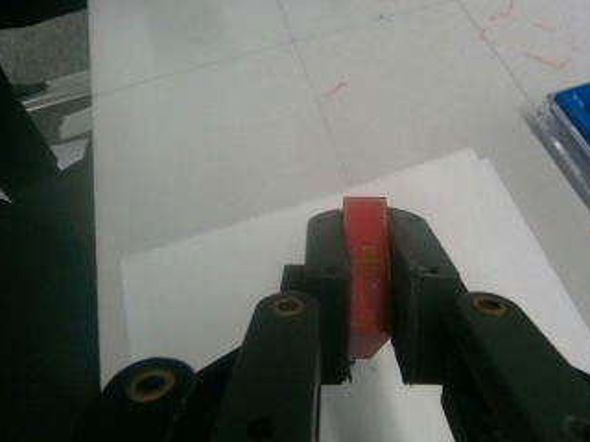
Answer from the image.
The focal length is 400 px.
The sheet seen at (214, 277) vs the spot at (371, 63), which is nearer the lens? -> The sheet seen at (214, 277)
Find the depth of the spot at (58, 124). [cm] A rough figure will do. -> 111 cm
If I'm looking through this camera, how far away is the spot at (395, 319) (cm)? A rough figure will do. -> 8 cm
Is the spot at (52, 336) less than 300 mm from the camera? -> Yes
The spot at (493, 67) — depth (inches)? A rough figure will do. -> 7 in
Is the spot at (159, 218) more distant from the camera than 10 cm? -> Yes
